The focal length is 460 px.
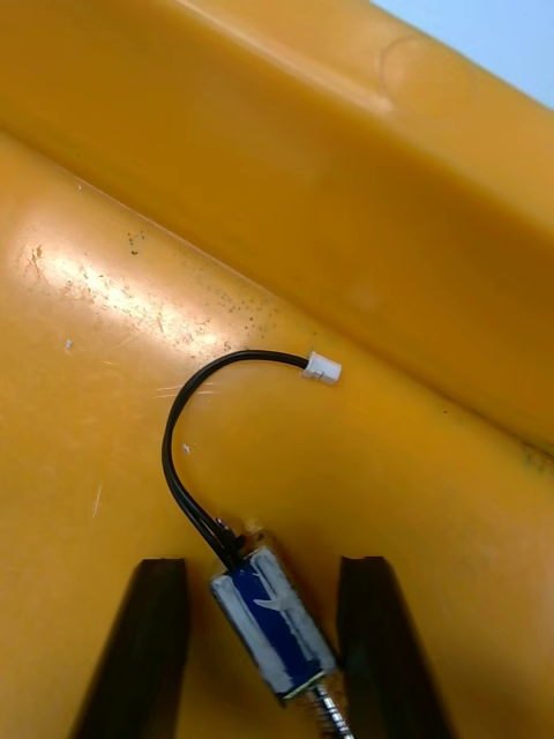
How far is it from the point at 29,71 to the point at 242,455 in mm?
91

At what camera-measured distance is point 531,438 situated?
0.112m

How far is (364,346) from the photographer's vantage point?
0.116 metres

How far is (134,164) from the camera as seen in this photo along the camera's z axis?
96mm

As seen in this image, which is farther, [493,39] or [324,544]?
[493,39]

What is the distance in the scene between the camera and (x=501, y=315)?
7.3 cm

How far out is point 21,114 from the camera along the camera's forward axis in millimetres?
104

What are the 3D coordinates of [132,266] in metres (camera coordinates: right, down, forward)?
(-0.034, -0.024, 0.116)

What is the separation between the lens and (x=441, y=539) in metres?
0.112

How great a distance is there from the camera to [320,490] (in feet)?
0.365

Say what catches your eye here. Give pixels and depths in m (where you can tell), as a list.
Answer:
- thin black cable (173, 420)
- white plug (322, 370): 0.111 m

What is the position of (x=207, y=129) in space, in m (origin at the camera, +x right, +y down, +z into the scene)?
(-0.009, -0.036, 0.072)

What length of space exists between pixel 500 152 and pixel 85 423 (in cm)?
9.9

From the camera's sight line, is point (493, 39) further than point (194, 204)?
Yes

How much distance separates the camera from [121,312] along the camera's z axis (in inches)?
4.50

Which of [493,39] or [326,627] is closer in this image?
[326,627]

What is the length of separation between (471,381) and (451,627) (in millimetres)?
60

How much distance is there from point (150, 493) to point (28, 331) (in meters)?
0.050
